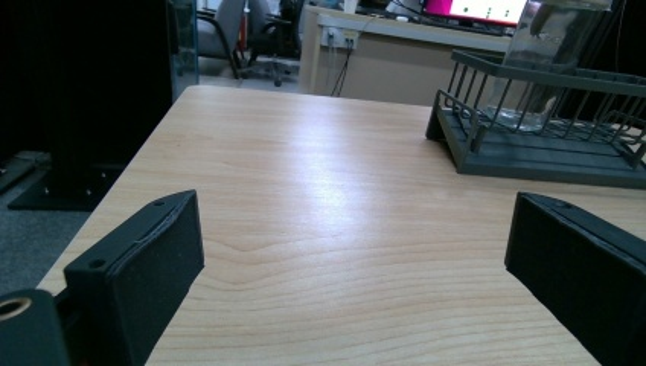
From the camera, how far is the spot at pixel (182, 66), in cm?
about 137.8 centimeters
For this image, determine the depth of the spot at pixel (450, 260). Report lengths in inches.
about 8.2 inches
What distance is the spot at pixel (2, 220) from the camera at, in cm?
about 107.2 centimeters
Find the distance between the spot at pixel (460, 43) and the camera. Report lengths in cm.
about 157.2 centimeters
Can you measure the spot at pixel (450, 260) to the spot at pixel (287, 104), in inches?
about 12.3 inches
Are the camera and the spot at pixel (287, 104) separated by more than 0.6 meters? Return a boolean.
false
